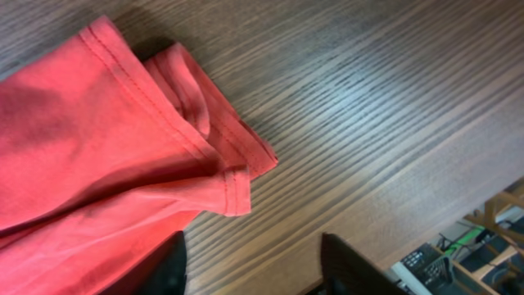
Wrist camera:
Operator: Is the red cloth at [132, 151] left or right of the robot hand? Reply in plain English.
Robot: In the photo, the red cloth is found to the left of the gripper.
Operator: As viewed from the wrist camera, by how much is the red cloth above or below the gripper's line? In centimeters, please. Reply in plain English.
Robot: In end-effector coordinates, the vertical delta from the gripper's pointing axis to the red cloth is 0.5 centimetres up.
Operator: How far should the end effector advance along its axis to be level with the red cloth? In centimeters, please. Reply in plain English.
Robot: Ignoring sideways offset, the red cloth is ahead of the fingertips along the approach axis by 6.6 centimetres.
